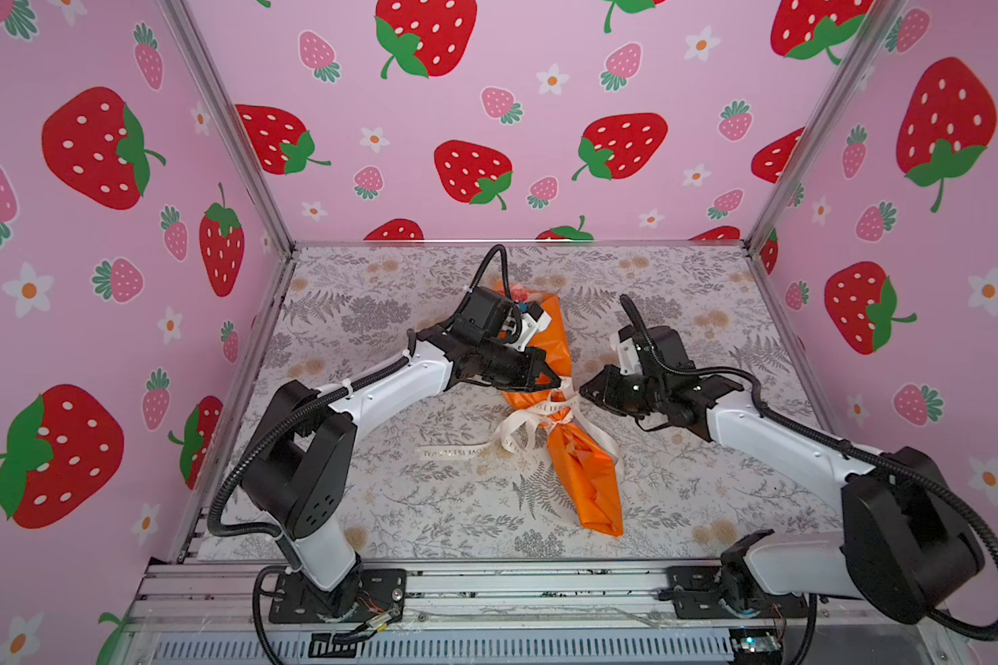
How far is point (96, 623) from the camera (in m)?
0.688
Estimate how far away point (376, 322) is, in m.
1.089
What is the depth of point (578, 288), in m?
1.159
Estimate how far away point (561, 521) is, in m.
0.828
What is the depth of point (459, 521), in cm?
82.9
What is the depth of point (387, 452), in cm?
90.3
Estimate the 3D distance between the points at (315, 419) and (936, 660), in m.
0.928
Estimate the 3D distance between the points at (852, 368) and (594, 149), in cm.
66.7
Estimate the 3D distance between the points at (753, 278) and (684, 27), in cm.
60.2
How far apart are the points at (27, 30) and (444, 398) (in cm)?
79.3
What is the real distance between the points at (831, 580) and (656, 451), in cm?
38.9
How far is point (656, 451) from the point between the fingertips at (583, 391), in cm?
18.3
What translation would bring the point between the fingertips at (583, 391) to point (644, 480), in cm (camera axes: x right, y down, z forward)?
10.7, 15.6, -0.9
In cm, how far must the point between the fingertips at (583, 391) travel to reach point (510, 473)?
19.5
